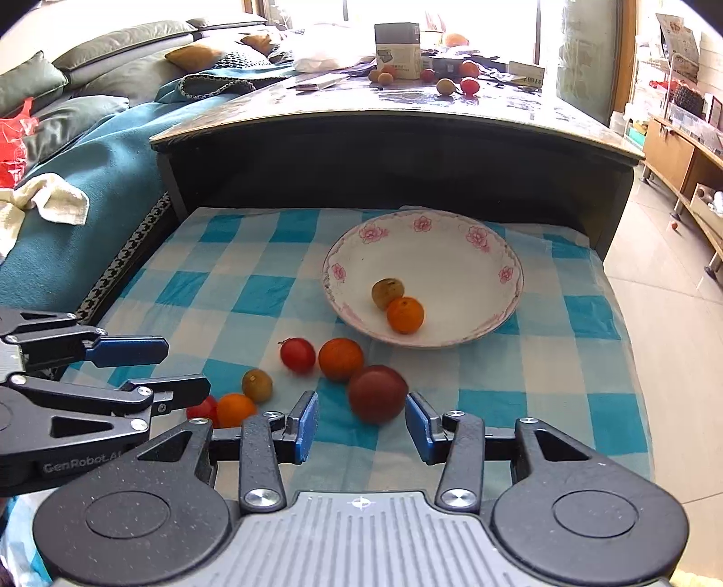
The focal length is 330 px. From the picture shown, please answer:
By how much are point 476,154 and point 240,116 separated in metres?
0.295

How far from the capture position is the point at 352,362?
25.4 centimetres

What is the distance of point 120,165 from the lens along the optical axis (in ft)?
1.144

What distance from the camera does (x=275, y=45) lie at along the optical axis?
4.244ft

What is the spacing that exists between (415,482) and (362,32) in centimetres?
104.0

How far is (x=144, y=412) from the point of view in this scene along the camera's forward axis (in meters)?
0.122

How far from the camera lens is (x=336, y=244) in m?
0.329

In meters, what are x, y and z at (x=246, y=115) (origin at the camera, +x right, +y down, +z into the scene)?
(-0.147, -0.260, 0.351)

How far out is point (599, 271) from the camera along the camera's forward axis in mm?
314

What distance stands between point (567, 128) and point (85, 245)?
22.98 inches

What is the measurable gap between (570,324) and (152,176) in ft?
1.896

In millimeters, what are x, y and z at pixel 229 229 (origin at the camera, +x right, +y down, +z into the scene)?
(-181, -123, 422)

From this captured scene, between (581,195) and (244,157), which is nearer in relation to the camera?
(581,195)

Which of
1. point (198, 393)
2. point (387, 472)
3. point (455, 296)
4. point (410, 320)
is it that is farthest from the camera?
point (455, 296)

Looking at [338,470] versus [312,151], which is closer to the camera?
[338,470]

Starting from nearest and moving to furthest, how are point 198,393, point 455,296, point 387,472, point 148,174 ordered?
point 198,393, point 387,472, point 455,296, point 148,174

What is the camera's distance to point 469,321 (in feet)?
0.908

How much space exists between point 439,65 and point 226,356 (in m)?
0.660

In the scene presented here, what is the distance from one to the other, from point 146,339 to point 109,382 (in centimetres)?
17.4

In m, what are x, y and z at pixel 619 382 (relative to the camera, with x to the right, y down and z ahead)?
(0.225, 0.055, 0.226)

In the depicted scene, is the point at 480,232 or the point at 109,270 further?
the point at 109,270

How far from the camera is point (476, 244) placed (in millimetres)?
328

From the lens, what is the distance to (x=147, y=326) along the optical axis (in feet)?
1.055
